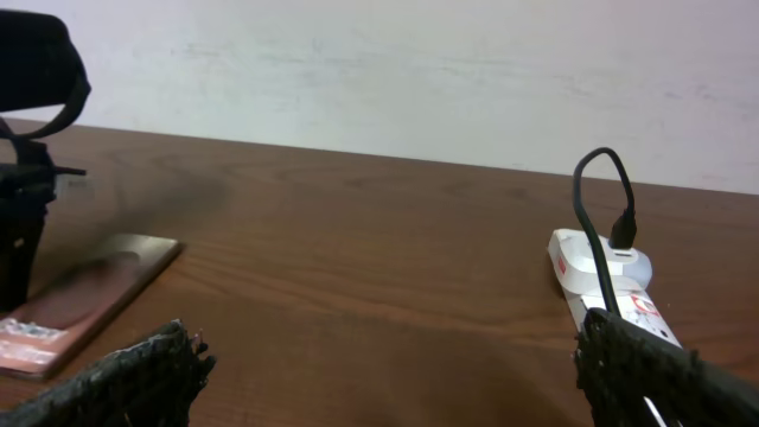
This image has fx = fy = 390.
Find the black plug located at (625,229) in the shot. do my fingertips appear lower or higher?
Lower

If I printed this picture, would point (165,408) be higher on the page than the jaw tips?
No

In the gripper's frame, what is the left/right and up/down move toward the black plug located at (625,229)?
Right 21.3 centimetres; down 7.9 centimetres

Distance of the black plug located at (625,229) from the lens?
32.9 centimetres

